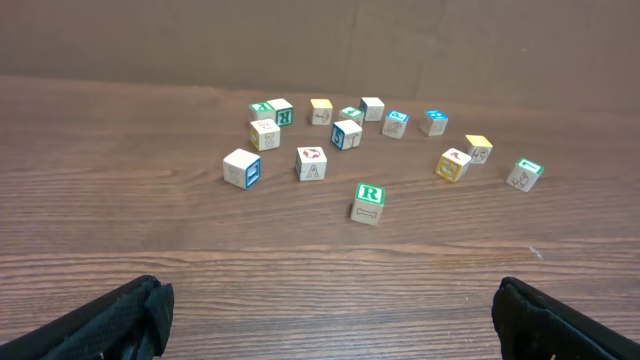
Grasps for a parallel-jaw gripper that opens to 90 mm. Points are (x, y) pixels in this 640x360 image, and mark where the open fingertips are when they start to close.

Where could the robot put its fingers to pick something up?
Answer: [[287, 170], [329, 169]]

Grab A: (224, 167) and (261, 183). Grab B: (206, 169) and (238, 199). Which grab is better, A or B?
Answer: A

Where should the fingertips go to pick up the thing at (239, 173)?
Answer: [[221, 182], [262, 169]]

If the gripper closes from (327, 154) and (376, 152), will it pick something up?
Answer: No

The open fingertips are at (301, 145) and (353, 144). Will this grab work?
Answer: No

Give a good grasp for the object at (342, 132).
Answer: [[323, 136], [365, 144]]

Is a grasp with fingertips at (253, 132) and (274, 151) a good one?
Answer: Yes

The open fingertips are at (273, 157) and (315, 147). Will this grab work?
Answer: No

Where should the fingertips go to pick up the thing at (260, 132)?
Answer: [[246, 144], [282, 137]]

